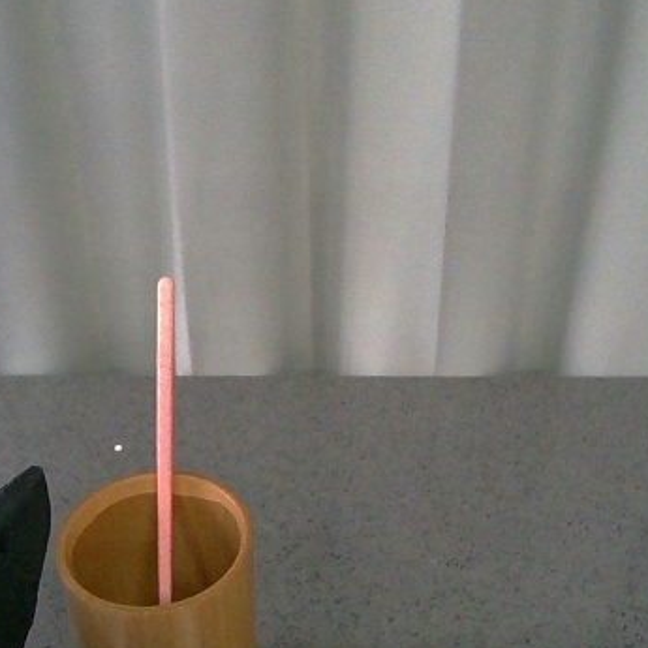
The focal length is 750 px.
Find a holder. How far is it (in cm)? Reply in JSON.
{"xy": [158, 620], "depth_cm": 27.7}
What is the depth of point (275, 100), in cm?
53.2
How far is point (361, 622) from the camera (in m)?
0.420
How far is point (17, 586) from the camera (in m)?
0.088
